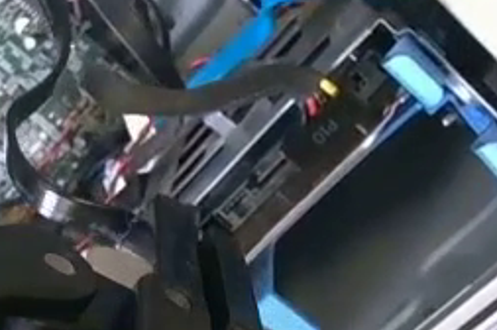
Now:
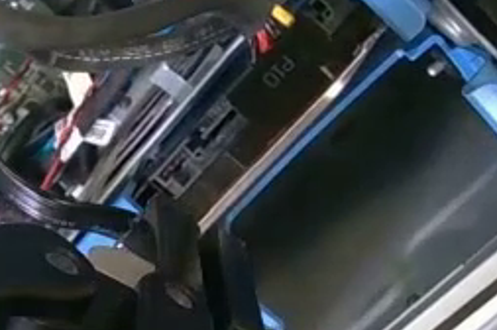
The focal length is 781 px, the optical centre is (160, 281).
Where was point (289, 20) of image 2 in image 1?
[334, 91]
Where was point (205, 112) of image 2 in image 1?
[260, 159]
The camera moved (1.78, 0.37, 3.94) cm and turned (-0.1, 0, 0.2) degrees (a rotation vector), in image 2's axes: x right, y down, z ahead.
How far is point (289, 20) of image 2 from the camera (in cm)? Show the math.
In image 1: (334, 91)
Lens distortion: small
Corrected for the turn = (334, 91) rotated by (0.1, 0, -0.2) degrees = (333, 89)
Disparity in y = 89 - 20 = 69 px
Pixels from centre = 89 - 281 = -192 px
Depth = (focal length * move down - pixels from centre * move ahead) / disparity = (781 * 0.37 - (-192) * 3.94) / 69 = (288.97 - (-756.48)) / 69 = 1045.45 / 69 = 15.2 cm
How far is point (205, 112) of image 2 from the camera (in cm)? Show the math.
In image 1: (260, 159)
Lens distortion: small
Corrected for the turn = (260, 159) rotated by (0.1, 0, -0.2) degrees = (260, 157)
Disparity in x = 260 - 205 = 55 px
Pixels from centre = 260 - 160 = 100 px
Depth = (focal length * move right - pixels from centre * move ahead) / disparity = (781 * 1.78 - 100 * 3.94) / 55 = (1390.18 - 394) / 55 = 996.18 / 55 = 18.1 cm
